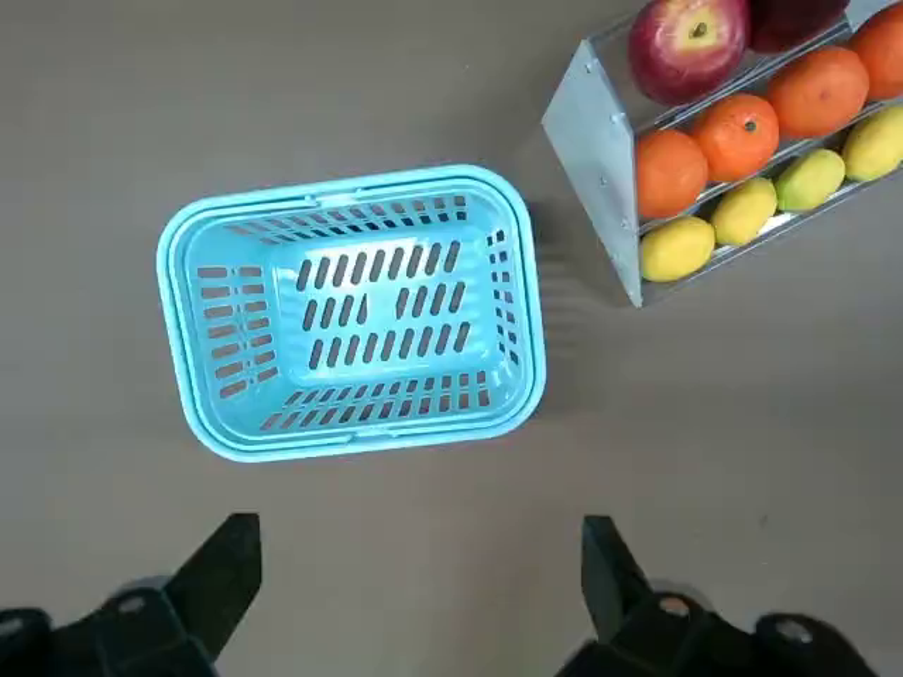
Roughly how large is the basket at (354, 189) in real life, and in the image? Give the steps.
Actual span ~ 32.1 cm
Edge pixels: (168, 336), (539, 293)
Span in pixels = sqrt((539 - 168)**2 + (336 - 293)**2) = 373 px
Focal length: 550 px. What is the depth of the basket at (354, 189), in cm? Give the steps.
Distance = focal length * actual span / span in pixels = 550 * 32.1 / 373 = 47.3 cm
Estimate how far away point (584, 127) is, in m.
0.485
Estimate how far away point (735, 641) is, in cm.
9.5
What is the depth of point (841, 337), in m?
0.637
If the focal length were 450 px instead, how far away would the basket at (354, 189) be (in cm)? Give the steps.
Distance = focal length * actual span / span in pixels = 450 * 32.1 / 373 = 38.7 cm
